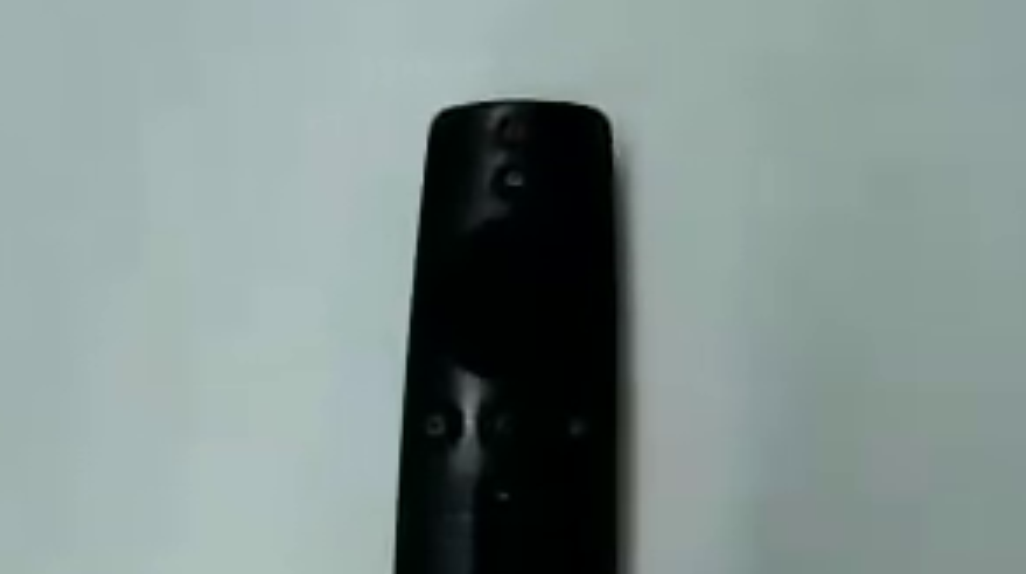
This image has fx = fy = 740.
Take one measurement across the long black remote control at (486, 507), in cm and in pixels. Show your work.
Real span ≈ 3.5 cm
Opposite edges: (400, 507), (618, 507)
Span in the image = 618 − 400 = 218 px
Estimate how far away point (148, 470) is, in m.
0.140
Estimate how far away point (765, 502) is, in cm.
13.2
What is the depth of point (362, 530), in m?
0.135
